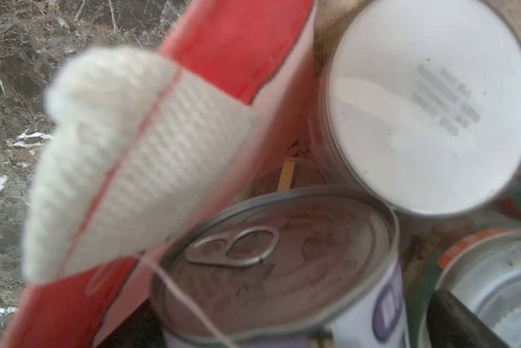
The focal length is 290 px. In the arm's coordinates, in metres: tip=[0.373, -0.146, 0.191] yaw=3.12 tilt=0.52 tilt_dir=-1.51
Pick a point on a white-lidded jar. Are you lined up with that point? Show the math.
White-lidded jar: pixel (420, 126)
Where the gripper would land: (299, 308)
Gap right in the image ~ 0.046 m
Gap up in the image ~ 0.057 m
Image right, in the arm's axes = (cos(yaw), sin(yaw)) = (cos(3.12), sin(3.12)) = (-1.000, 0.022)
Image up, in the arm's axes = (-sin(yaw), cos(yaw)) = (-0.022, -1.000)
Move = gap right * image right + gap up * image up = 0.046 * (-1.000, 0.022) + 0.057 * (-0.022, -1.000) = (-0.047, -0.056) m
Target = tip + move = (0.373, -0.146) + (-0.047, -0.056) = (0.326, -0.202) m
Length of the move = sqrt((-0.047)**2 + (-0.056)**2) = 0.073 m
Lined up (within 0.02 m)? 0.073 >= 0.02, so no
